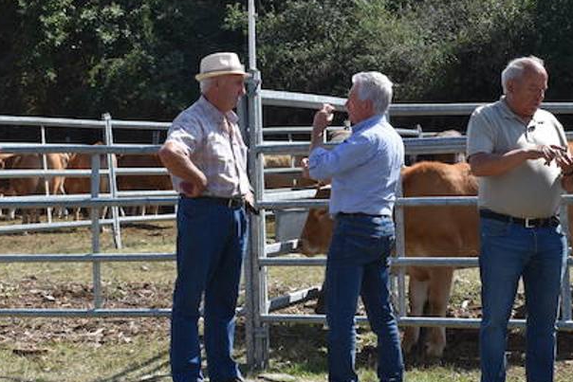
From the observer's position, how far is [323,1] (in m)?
31.0

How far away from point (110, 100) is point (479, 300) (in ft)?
70.7

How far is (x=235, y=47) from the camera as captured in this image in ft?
104

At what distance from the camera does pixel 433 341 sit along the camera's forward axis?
8.68m

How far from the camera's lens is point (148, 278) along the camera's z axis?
12.9 metres

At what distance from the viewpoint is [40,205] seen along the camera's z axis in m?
9.38

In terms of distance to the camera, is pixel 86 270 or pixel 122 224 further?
pixel 122 224

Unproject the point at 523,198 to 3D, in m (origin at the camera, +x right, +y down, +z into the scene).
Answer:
(1.15, 0.04, 6.16)

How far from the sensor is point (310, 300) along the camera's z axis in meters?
10.4

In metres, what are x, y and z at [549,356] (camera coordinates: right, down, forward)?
(1.34, 0.85, 6.43)

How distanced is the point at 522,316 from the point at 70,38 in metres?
24.2

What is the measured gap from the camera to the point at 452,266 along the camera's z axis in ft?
24.8

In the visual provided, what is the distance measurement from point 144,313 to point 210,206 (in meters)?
1.27

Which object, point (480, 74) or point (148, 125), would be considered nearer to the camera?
point (148, 125)

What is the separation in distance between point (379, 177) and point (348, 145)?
0.24 m

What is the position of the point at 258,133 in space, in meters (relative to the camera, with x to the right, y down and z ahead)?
(-0.17, -0.36, 7.99)

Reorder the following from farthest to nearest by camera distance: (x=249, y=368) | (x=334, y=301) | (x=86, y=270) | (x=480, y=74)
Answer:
(x=480, y=74) > (x=86, y=270) > (x=249, y=368) > (x=334, y=301)

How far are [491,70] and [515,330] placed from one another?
19.2m

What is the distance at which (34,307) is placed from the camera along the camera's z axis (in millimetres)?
10821

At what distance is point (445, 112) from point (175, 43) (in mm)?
22736

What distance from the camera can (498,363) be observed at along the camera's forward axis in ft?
20.7

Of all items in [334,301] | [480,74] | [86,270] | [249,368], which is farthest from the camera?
[480,74]

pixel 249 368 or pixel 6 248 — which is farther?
pixel 6 248
